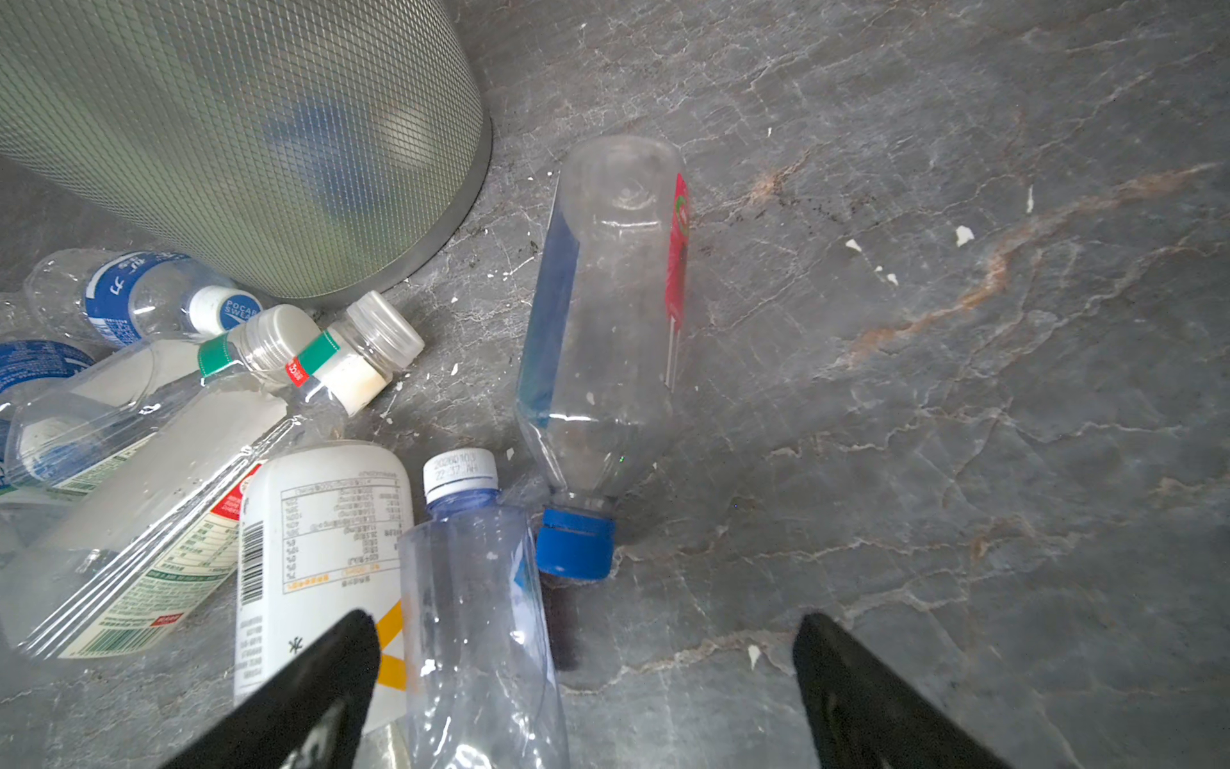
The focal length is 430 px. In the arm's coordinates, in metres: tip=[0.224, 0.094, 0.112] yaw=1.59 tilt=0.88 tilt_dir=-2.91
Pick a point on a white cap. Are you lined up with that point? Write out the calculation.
White cap: at (463, 468)
Where the gripper would land if lowered vertically: (642, 599)
Offset right in the picture ≈ -0.069 m
Offset up in the picture ≈ 0.050 m
Picture right, in the arm's axes = (cos(yaw), sin(yaw)) = (cos(1.59), sin(1.59)) = (-0.019, 1.000)
Picture up, in the arm's axes = (-sin(yaw), cos(yaw)) = (-1.000, -0.019)
Move = offset right × picture right + offset up × picture up = -0.069 × (-0.019, 1.000) + 0.050 × (-1.000, -0.019) = (-0.049, -0.070) m
Goal = tip + move = (0.224, 0.094) + (-0.049, -0.070) = (0.175, 0.024) m
Length of the move = √((-0.049)² + (-0.070)²) = 0.085 m
Lined up (within 0.02 m)? 0.085 ≥ 0.02, so no
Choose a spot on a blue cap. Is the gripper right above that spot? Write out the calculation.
Blue cap: at (574, 537)
Where the gripper would land if lowered vertically: (642, 599)
Offset right in the picture ≈ -0.019 m
Offset up in the picture ≈ 0.022 m
Picture right, in the arm's axes = (cos(yaw), sin(yaw)) = (cos(1.59), sin(1.59)) = (-0.019, 1.000)
Picture up, in the arm's axes = (-sin(yaw), cos(yaw)) = (-1.000, -0.019)
Move = offset right × picture right + offset up × picture up = -0.019 × (-0.019, 1.000) + 0.022 × (-1.000, -0.019) = (-0.022, -0.019) m
Goal = tip + move = (0.224, 0.094) + (-0.022, -0.019) = (0.202, 0.075) m
Length of the move = √((-0.022)² + (-0.019)²) = 0.029 m
Lined up (within 0.02 m)? 0.029 ≥ 0.02, so no
